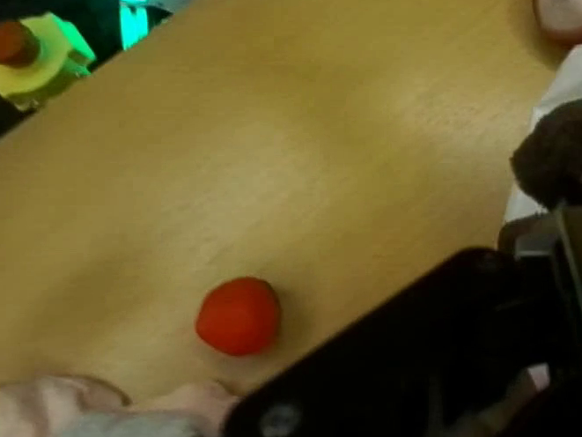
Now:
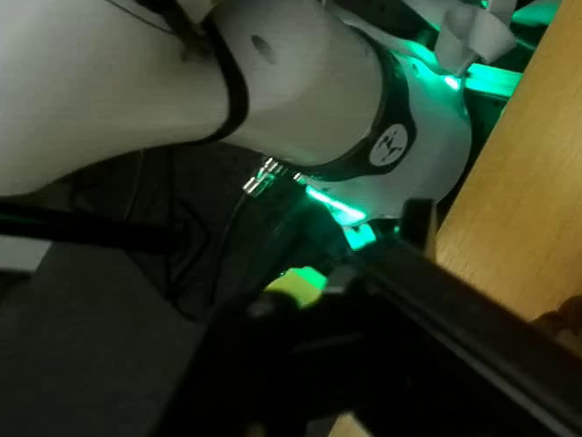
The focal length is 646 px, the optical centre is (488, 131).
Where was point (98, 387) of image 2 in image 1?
out of view
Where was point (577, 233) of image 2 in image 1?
[294, 47]
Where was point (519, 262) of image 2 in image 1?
[236, 53]
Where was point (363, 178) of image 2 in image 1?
out of view
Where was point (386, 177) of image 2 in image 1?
out of view
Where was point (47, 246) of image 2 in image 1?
out of view
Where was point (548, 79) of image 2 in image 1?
out of view
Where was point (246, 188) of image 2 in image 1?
out of view
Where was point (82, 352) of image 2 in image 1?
out of view
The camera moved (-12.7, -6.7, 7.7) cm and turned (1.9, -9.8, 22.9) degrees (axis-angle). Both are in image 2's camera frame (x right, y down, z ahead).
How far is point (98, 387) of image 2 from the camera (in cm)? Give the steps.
In image 1: out of view, so can't triangulate
Depth ≈ 169.1 cm
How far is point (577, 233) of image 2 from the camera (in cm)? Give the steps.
In image 1: (294, 47)
Lens distortion: small
With the camera's turn undone = (294, 47) rotated by (-1.9, 9.8, -22.9) degrees = (395, 128)
Parallax in x = 395 - 577 = -182 px
Pixels from centre = 395 - 488 = -93 px
Depth = (focal length × move right - pixels from centre × move ahead) / parallax = (646 × (-12.7) - (-93) × 7.7) / (-182) = (-8204.2 - (-716.1)) / (-182) = -7488.1 / (-182) = 41.1 cm
